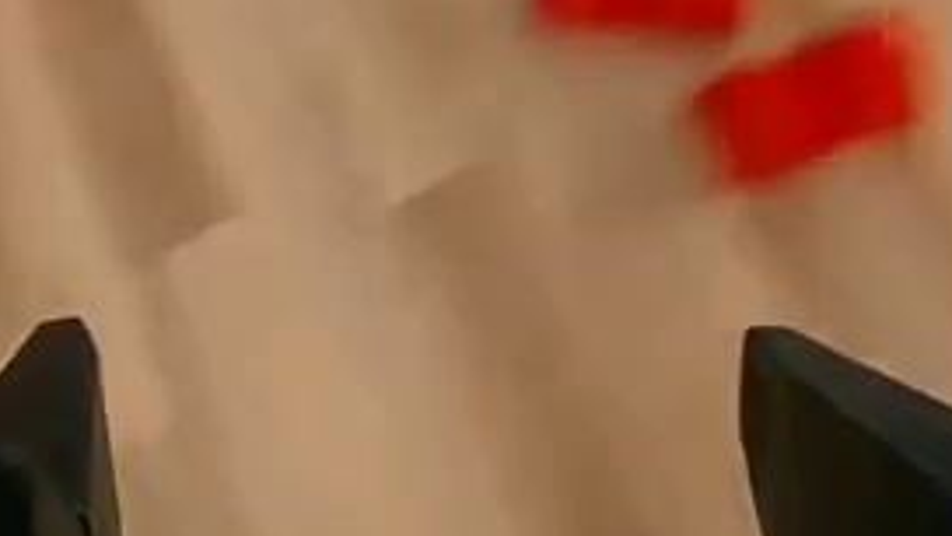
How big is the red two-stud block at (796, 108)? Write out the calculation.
True size ≈ 6.0 cm
Opposite edges: (711, 143), (919, 60)
Apparent size = √((919 − 711)² + (143 − 60)²) = 224 px
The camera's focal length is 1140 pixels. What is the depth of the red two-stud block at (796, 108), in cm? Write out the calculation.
Depth = focal length × true size / apparent size = 1140 × 6.0 / 224 = 30.5 cm
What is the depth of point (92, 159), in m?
0.36
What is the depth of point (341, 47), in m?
0.36
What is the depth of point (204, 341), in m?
0.34
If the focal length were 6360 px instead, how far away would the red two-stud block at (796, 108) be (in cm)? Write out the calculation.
Depth = focal length × true size / apparent size = 6360 × 6.0 / 224 = 170.4 cm
